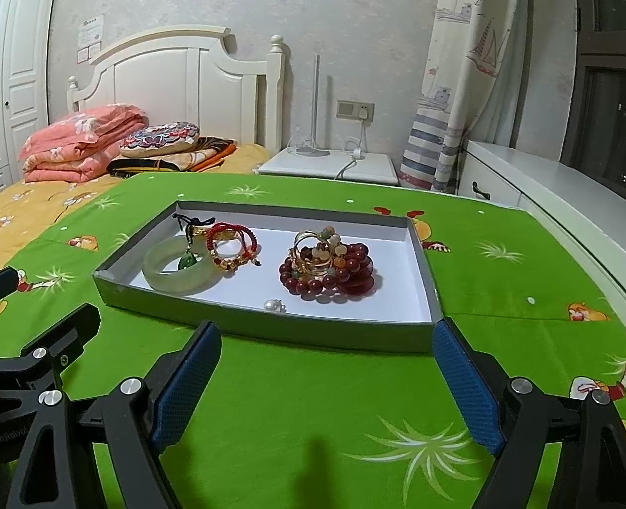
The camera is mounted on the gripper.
Can you tell how far the spot at column 460, row 40 is from the camera? Report lengths in centimeters. -> approx. 80.7 cm
How much is the distance from the spot at column 440, row 275 to the spot at column 460, row 40? Report lengths in centimeters. -> approx. 102.4 cm
Estimate the camera's range to the spot at column 267, row 212. Report lengths in centimeters. -> approx. 35.6 cm
Length of the straight line joining the spot at column 537, row 404 and the spot at column 267, row 212? Report lengths in centimeters. -> approx. 33.2 cm
Which is closer to where the photo was taken from, the spot at column 440, row 275 or the spot at column 272, row 231? -> the spot at column 440, row 275
The spot at column 537, row 404 and the spot at column 541, row 356: which is further from the camera? -> the spot at column 541, row 356
Give me the depth of the spot at column 275, row 327. Report lengths in centimeters. -> approx. 21.1 cm
Please estimate how far the spot at column 275, row 327 lies from the spot at column 272, row 231. Report lengths in centimeters. -> approx. 17.1 cm
